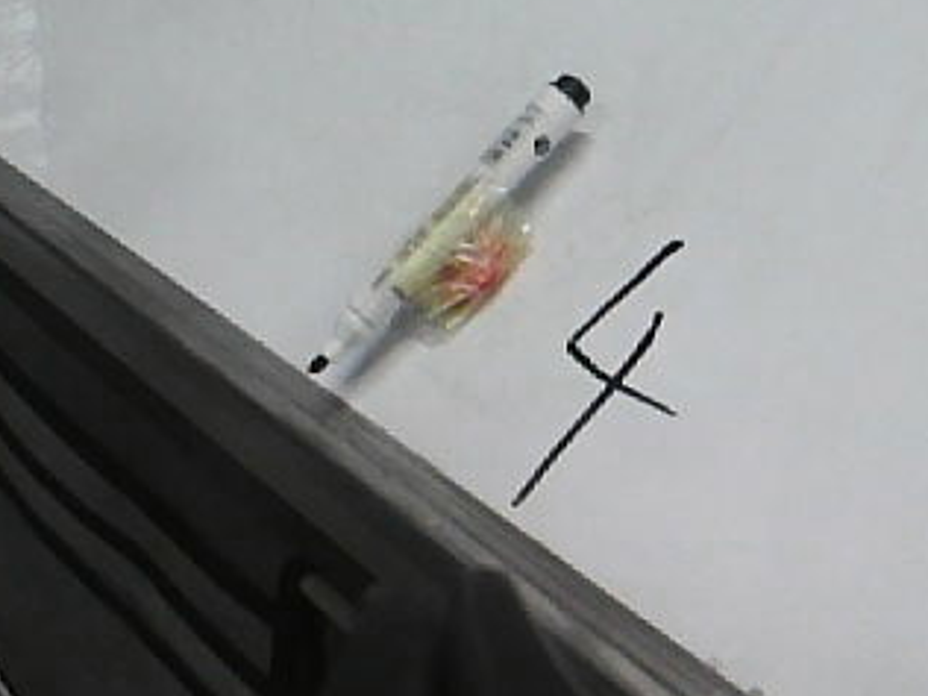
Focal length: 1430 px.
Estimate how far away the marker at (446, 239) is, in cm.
48.3
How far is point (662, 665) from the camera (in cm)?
37.0
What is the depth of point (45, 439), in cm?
79.2
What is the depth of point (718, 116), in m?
0.459
